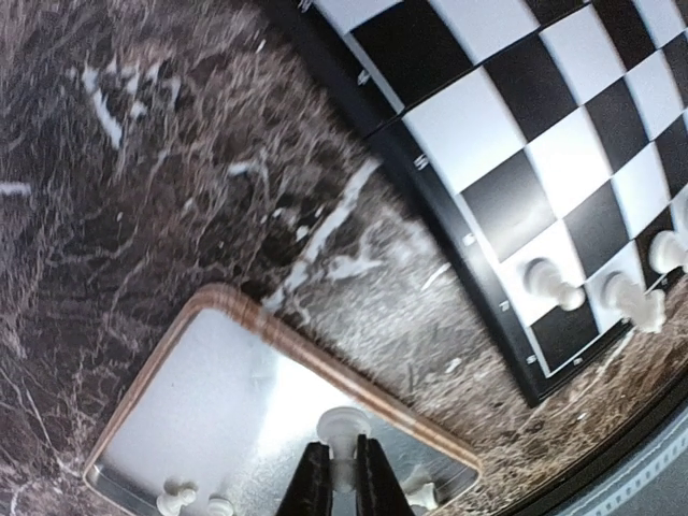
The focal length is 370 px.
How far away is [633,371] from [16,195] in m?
0.347

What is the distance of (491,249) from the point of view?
12.4 cm

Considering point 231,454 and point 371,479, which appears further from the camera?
point 231,454

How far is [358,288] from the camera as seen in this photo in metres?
0.144

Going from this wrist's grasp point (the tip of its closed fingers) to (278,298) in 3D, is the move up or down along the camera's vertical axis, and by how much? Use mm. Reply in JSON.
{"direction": "up", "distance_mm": 39}

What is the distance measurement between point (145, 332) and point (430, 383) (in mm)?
130

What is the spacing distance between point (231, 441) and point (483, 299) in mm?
133

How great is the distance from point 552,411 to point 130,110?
0.249 metres

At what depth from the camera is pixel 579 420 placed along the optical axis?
0.172 m

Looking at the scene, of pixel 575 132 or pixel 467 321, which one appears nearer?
pixel 575 132

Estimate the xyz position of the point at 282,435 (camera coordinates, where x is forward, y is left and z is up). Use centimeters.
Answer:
(16.1, 2.5, -8.4)

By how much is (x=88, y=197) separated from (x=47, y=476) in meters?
0.218

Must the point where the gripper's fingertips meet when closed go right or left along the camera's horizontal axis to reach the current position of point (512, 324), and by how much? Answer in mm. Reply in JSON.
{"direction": "right", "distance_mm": 68}

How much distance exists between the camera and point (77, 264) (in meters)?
0.137

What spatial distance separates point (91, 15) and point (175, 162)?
0.080 m

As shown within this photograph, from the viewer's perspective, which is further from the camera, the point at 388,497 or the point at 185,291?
the point at 185,291

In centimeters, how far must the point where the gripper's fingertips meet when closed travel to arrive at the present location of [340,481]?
0.9

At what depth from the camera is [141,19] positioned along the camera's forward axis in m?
0.111

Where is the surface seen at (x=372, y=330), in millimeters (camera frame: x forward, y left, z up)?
(149, -16, -29)

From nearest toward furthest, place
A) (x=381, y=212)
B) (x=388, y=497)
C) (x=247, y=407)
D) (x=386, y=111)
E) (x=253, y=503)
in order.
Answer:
(x=388, y=497) < (x=386, y=111) < (x=381, y=212) < (x=247, y=407) < (x=253, y=503)

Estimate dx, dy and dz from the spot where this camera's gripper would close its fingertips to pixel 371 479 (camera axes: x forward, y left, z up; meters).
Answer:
(-0.023, -0.006, 0.006)

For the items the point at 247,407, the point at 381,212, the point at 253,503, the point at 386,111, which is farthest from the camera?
the point at 253,503

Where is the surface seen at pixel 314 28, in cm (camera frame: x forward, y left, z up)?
(10.2, 0.6, 7.3)

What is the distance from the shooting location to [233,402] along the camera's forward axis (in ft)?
0.508

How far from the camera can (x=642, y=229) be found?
0.123m

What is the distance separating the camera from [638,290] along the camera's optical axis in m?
0.115

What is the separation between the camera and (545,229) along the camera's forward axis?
0.122 m
